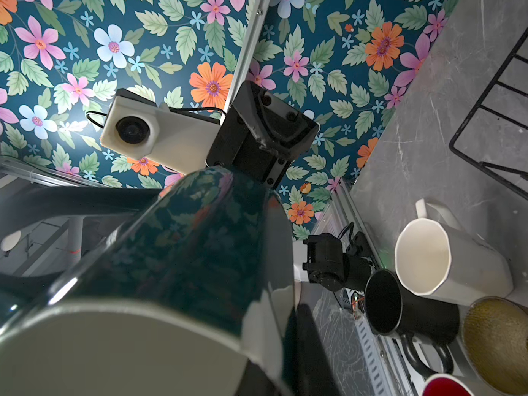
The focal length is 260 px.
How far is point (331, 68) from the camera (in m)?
0.661
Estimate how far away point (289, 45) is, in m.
0.632
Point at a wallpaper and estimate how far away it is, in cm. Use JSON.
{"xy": [104, 21], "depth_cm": 58.9}
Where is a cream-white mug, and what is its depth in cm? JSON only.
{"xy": [431, 265], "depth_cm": 32.2}
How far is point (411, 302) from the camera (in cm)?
32.3
